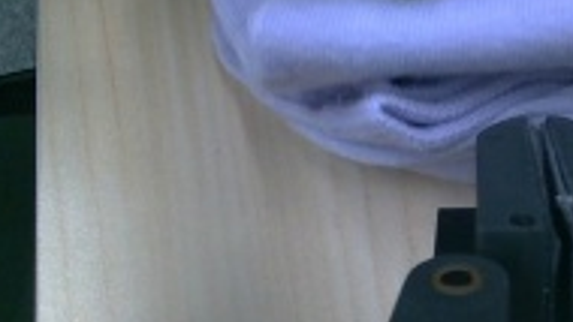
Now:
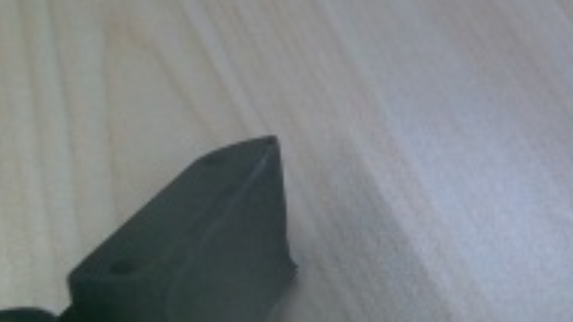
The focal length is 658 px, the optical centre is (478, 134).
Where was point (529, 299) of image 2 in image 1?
out of view
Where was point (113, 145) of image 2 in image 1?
[409, 217]
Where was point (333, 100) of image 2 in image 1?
out of view
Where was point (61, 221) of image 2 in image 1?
[364, 290]
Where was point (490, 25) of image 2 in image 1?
out of view
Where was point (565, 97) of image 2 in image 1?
out of view
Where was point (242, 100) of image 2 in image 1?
hidden
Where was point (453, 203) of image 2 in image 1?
out of view
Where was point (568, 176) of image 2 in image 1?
out of view
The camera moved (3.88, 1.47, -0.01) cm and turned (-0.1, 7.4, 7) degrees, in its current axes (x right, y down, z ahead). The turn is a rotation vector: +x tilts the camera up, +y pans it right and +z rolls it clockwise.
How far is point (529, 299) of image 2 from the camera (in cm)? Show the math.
In image 1: out of view, so can't triangulate
Depth by eye ≈ 10.0 cm
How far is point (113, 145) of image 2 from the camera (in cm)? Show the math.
In image 1: (409, 217)
Lens distortion: small
Without the rotation = (409, 217) rotated by (0.1, -7.4, -7) degrees = (333, 231)
Disparity in x = 333 - 113 = 220 px
Pixels from centre = 333 - 478 = -145 px
Depth = (focal length * move right - pixels from centre * move ahead) / disparity = (658 * 3.88 - (-145) * (-0.01)) / 220 = (2553.04 - 1.45) / 220 = 2551.59 / 220 = 11.6 cm
